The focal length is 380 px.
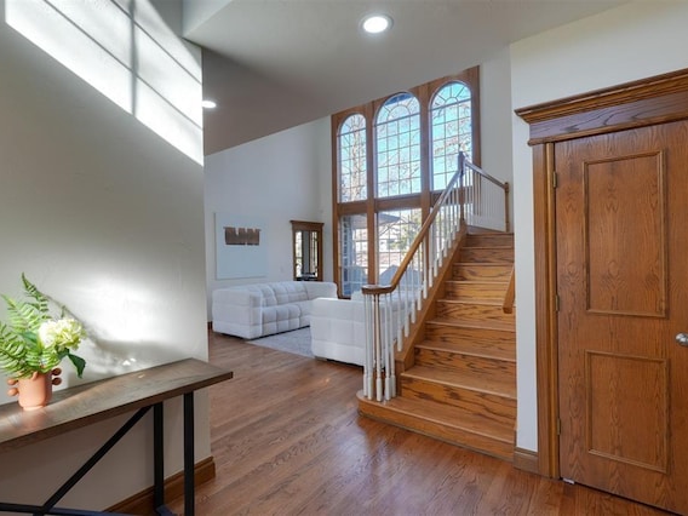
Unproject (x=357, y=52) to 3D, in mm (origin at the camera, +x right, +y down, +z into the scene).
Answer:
(80, -1233, 2298)

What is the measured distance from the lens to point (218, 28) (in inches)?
79.2

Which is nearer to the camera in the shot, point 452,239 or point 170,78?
point 170,78

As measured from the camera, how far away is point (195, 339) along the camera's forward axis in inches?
84.4

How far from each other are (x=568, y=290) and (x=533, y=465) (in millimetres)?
1041

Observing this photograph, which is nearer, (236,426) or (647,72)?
(647,72)

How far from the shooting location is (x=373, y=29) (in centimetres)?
205

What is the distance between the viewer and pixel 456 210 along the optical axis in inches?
194

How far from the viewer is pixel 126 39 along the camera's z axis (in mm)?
1843

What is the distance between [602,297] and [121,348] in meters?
2.47

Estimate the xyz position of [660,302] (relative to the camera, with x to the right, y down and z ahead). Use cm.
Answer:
(154, 22, 193)

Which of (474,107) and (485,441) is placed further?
(474,107)

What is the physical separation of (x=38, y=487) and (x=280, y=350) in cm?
378

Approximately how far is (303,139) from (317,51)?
8008 millimetres

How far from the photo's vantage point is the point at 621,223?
2.02m

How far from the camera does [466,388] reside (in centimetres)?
281

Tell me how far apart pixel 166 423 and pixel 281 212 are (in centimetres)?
760

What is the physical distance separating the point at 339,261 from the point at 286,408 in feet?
22.8

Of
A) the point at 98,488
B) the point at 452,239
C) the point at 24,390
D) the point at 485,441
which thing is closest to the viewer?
the point at 24,390

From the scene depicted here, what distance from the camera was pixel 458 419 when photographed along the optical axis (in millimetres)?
2707

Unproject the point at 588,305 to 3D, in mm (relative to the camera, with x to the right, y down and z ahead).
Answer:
(1311, 258, 2117)

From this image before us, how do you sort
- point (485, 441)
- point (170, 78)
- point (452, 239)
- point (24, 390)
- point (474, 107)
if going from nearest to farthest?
point (24, 390), point (170, 78), point (485, 441), point (452, 239), point (474, 107)

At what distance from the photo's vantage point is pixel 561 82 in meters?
2.14
